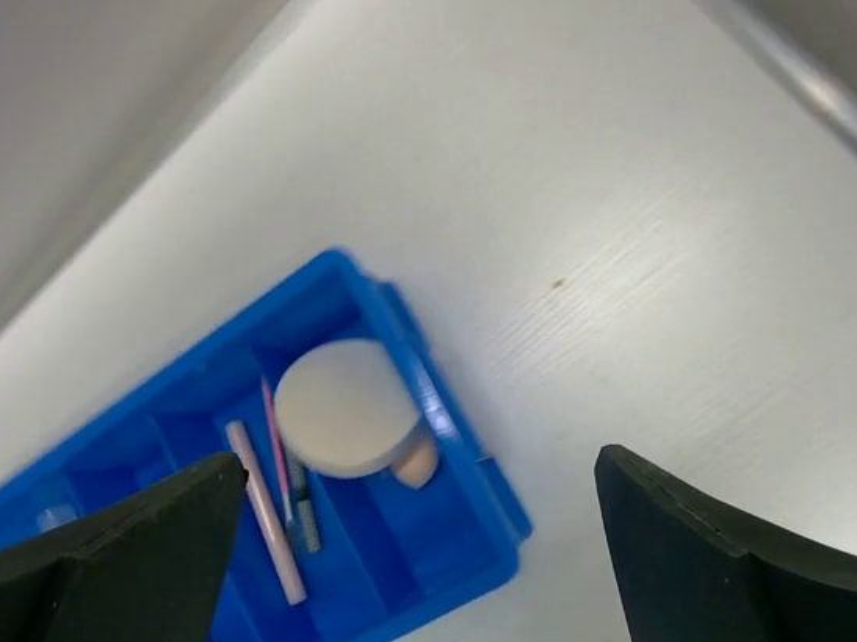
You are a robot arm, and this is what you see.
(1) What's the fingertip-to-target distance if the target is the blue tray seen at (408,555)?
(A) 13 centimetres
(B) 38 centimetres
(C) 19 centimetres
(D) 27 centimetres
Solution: D
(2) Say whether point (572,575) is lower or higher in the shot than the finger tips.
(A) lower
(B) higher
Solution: A
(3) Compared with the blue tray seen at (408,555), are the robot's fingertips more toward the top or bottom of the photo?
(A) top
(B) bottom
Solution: A
